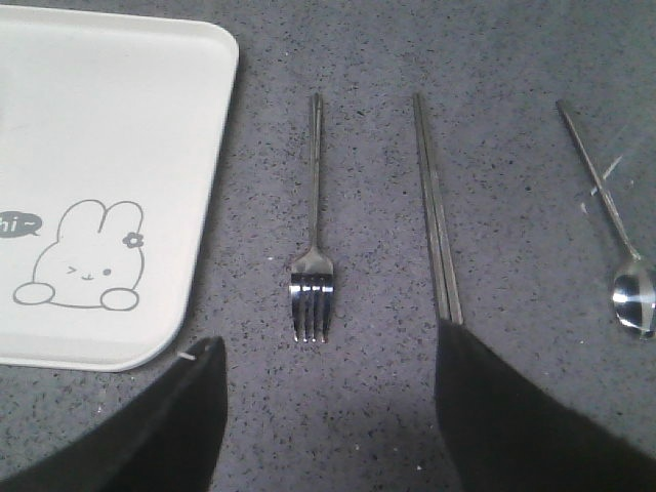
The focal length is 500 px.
Q1. If you kept only the pixel columns with index above width / 2, would the part of the tray at (115, 101) still be visible?
Options: yes | no
A1. no

Q2. Reading the photo left to right like a line of English text, do you come to the tray at (115, 101) before or after the photo's centre?
Options: before | after
A2. before

